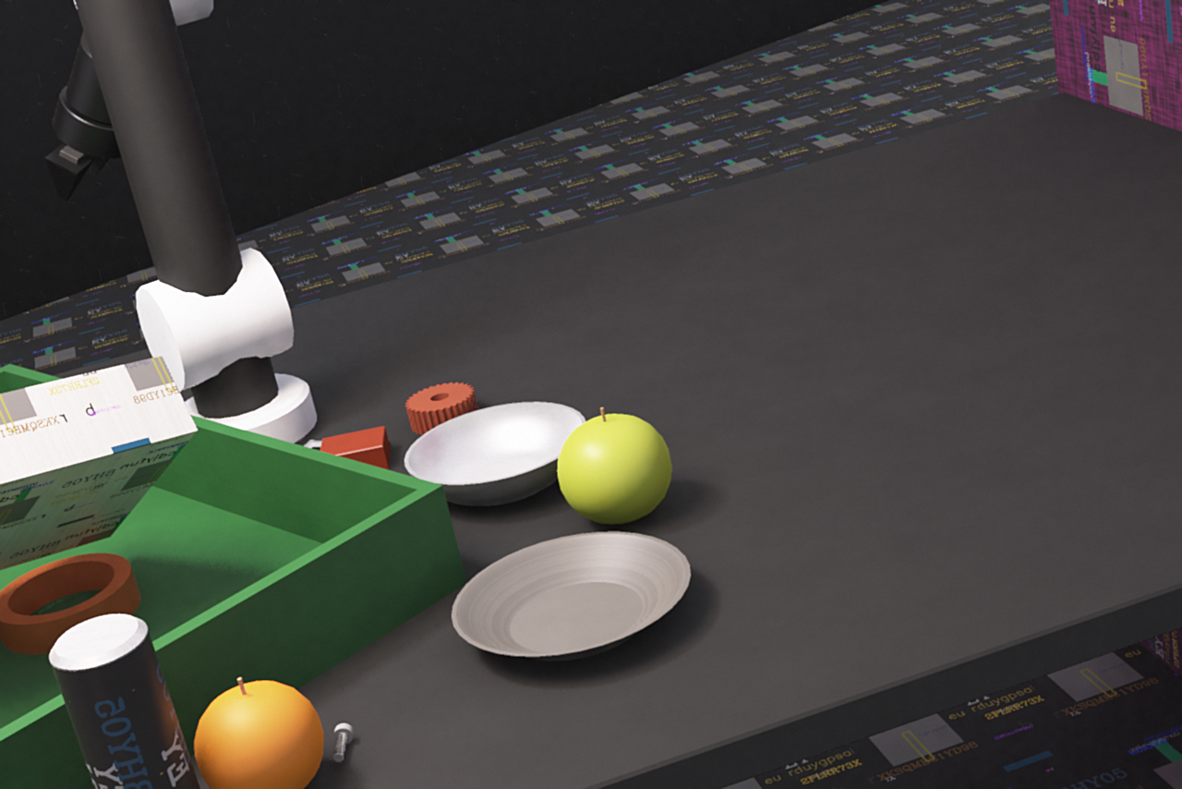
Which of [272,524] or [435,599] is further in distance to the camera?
[272,524]

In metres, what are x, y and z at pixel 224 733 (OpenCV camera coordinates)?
(-0.202, 0.187, 1.028)

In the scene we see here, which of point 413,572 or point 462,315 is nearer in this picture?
point 413,572

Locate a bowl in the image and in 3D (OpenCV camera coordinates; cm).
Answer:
(494, 452), at (-7.4, 4.5, 143.6)

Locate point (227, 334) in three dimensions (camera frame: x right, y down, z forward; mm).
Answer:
(-294, -48, 1505)

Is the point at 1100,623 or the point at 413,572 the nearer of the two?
the point at 1100,623

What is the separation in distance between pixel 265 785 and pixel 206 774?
36 millimetres

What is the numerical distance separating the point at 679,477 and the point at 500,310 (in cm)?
45.8

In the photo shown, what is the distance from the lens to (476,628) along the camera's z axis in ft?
3.838

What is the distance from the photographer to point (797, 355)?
152.0 cm

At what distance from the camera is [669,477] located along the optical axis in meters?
1.286

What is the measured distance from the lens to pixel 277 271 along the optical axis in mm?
4428

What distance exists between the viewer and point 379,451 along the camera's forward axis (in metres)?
1.460

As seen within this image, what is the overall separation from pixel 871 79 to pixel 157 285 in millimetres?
3730

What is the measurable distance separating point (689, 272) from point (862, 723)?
77.0 cm

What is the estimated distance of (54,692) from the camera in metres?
1.228

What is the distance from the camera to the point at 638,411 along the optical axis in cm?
147.7

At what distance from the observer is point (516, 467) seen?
1.414 m
